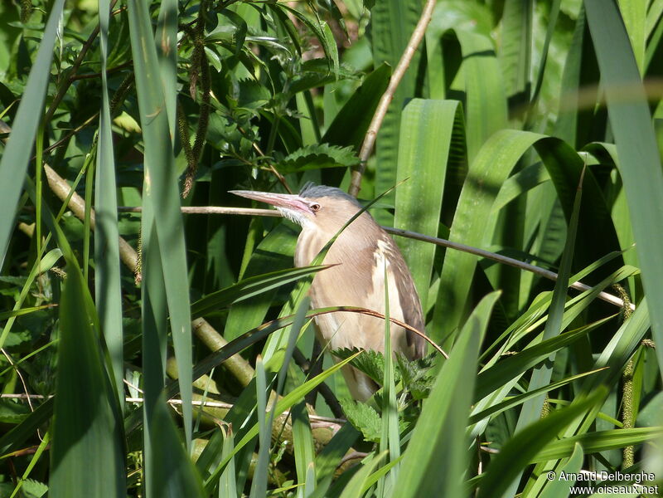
**Question:** How far back from the lens is the thin branch at <429, 239>, in inches? Digits only.
**Answer:** 30.1

**Question:** How far back from the lens is the broad reed leaf at <423, 180>, in inches? Digits only.
**Answer:** 34.0

**Question:** How far back from the lens is the point at <615, 34>, in inches? Digits only.
**Answer:** 18.5

**Question:** How far back from the lens is the point at <605, 22>, in inches? Digits only.
**Answer:** 18.6

**Question:** How far back from the lens is the point at <387, 257>, in inches? Digits only.
**Answer:** 38.4

**Question:** How far back from the lens is the point at <494, 169>, in inches? Digits only.
**Answer:** 33.0

**Question:** If you stretched a string from the thin branch at <429, 239> straight to the broad reed leaf at <423, 180>, how long would it be, in inches? Digits only.
**Answer:** 4.4

**Question:** Can you estimate how far the point at <605, 22> is from the point at <615, 34>, in inches? Digits only.
**Answer:** 0.3

